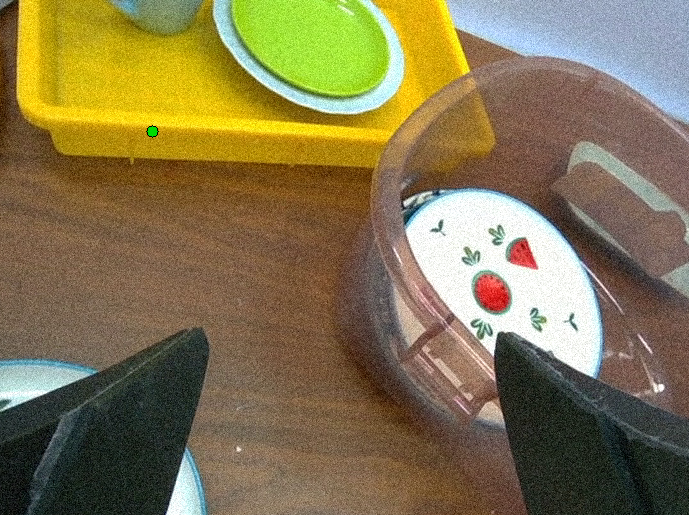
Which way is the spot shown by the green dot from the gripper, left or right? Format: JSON {"estimate": "left"}
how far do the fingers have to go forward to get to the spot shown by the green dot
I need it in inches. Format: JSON {"estimate_in": 8.2}
